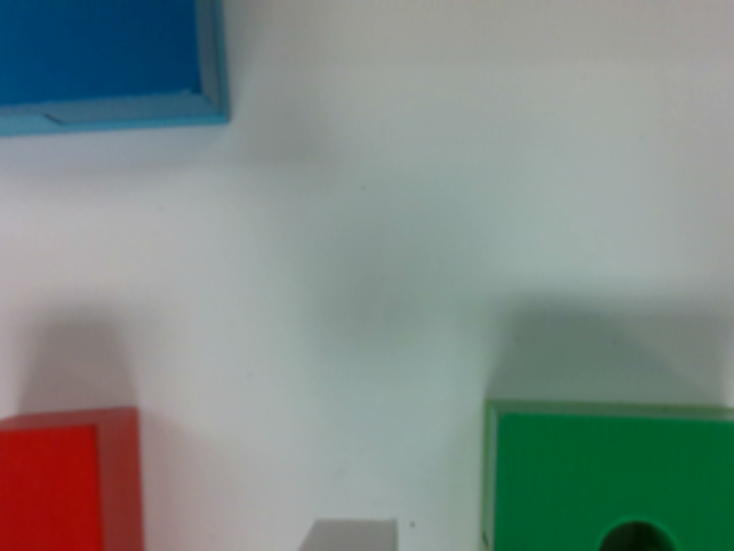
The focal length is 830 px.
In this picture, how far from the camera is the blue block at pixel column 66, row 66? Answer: About 15.2 cm.
